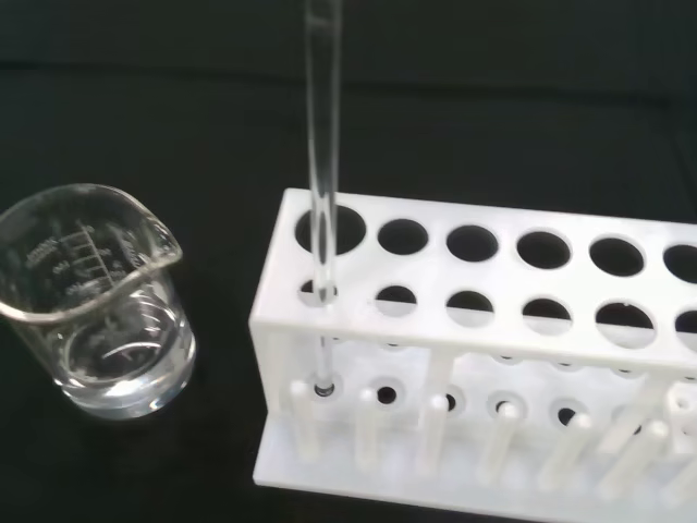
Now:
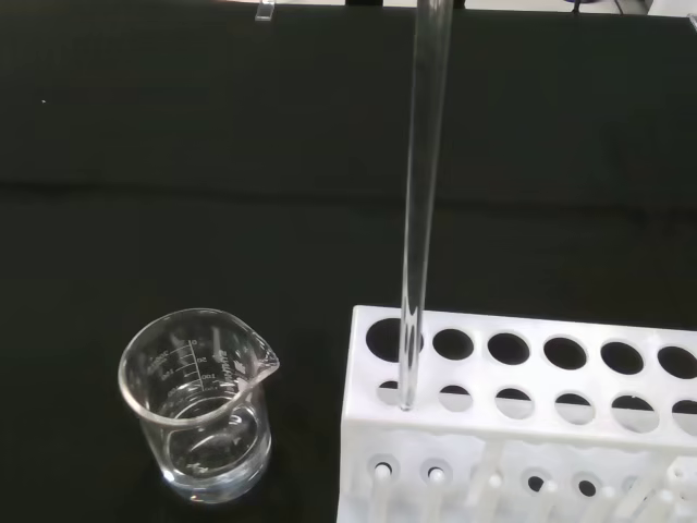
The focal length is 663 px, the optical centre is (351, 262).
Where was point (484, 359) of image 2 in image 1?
[438, 254]
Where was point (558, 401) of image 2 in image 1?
[527, 307]
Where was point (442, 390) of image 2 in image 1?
[381, 291]
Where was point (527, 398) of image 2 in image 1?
[488, 302]
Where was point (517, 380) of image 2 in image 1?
[478, 281]
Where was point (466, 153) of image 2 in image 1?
[465, 30]
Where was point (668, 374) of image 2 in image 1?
[674, 277]
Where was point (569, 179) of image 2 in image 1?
[584, 61]
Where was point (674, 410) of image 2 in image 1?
[678, 322]
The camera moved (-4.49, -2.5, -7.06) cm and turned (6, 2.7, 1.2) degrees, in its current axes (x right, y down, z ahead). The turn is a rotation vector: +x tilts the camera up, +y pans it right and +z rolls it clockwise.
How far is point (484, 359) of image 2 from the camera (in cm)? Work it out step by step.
Same point in image 1: (438, 254)
Lens distortion: small
With the camera's turn undone = (438, 254) rotated by (-6, -2.7, -1.2) degrees = (407, 322)
Parallax in x = 407 - 484 = -77 px
Pixels from centre = 407 - 351 = 56 px
Depth = (focal length * move right - pixels from centre * move ahead) / parallax = (663 * (-4.49) - 56 * (-7.06)) / (-77) = (-2976.87 - (-395.36)) / (-77) = -2581.51 / (-77) = 33.5 cm
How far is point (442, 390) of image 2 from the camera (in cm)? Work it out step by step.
Same point in image 1: (381, 291)
Lens distortion: small
With the camera's turn undone = (381, 291) rotated by (-6, -2.7, -1.2) degrees = (351, 361)
Parallax in x = 351 - 442 = -91 px
Pixels from centre = 351 - 351 = 0 px
Depth = (focal length * move right - pixels from centre * move ahead) / parallax = (663 * (-4.49) - 0 * (-7.06)) / (-91) = (-2976.87 - 0) / (-91) = -2976.87 / (-91) = 32.7 cm
